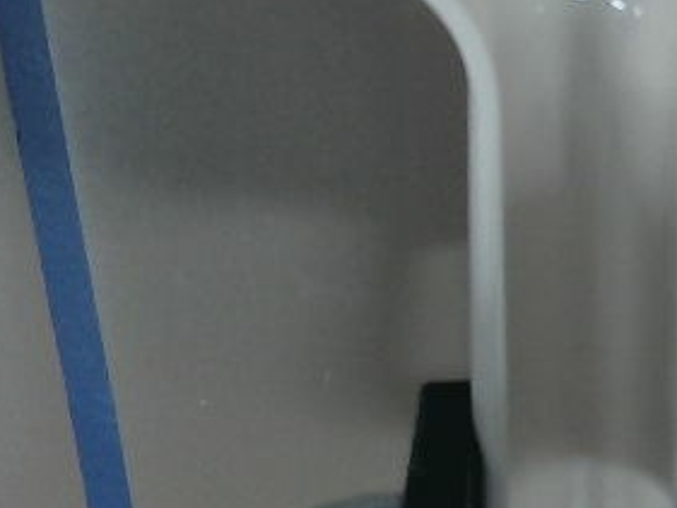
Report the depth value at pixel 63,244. I'd say 10 in.
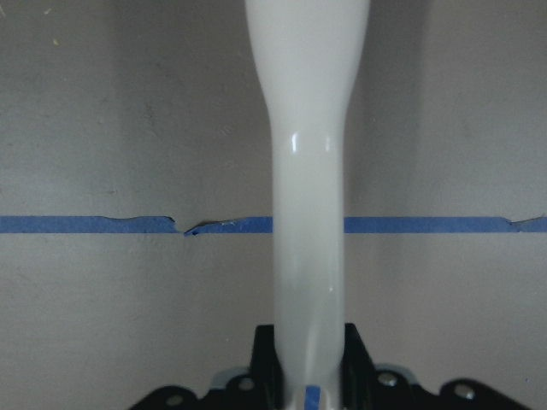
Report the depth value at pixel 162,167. I'd say 8 in.
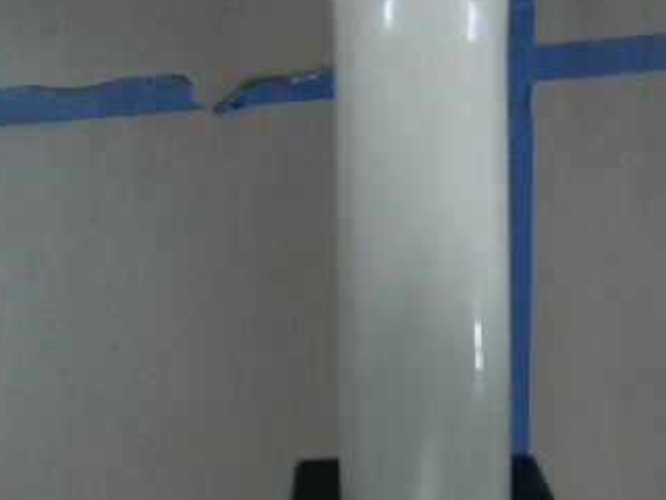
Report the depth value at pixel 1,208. I'd say 10 in.
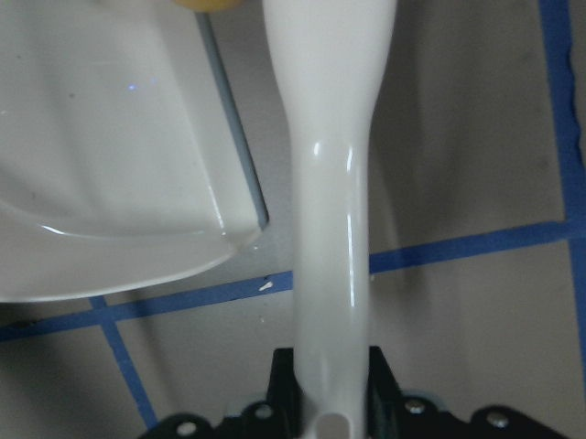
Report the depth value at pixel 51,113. I'd say 8 in.
